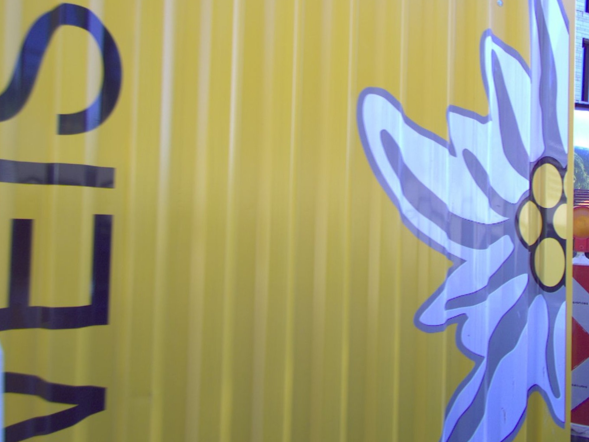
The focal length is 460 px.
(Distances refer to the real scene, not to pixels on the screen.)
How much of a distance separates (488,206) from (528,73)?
63cm

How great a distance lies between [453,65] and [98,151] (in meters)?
1.43

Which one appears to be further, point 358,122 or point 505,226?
point 505,226

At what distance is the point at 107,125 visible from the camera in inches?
53.9

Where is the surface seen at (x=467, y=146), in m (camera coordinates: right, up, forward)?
(0.74, 0.31, 1.89)

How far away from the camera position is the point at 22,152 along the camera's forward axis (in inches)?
49.7

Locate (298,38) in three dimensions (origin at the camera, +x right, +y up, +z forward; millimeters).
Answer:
(16, 600, 1556)

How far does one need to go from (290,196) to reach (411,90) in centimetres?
71

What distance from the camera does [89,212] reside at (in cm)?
158

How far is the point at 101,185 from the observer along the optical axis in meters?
1.53

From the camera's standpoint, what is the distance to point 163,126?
1.37 meters

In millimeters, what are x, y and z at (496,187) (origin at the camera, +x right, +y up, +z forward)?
(917, 145, 2002)

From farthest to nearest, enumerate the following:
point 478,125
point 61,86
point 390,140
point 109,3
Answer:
point 478,125, point 390,140, point 109,3, point 61,86

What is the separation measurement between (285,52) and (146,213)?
25.4 inches

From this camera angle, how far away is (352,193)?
1.68 meters

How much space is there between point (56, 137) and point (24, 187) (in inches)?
11.0

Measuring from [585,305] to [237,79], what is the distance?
26.3 ft

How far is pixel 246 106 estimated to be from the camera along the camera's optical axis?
4.89ft

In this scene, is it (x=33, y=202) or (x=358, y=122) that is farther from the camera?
(x=358, y=122)

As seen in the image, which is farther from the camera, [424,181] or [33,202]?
[424,181]

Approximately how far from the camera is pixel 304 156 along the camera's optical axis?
1559 millimetres

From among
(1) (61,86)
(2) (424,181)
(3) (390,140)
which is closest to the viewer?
(1) (61,86)

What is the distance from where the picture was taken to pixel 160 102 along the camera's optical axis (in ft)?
5.24
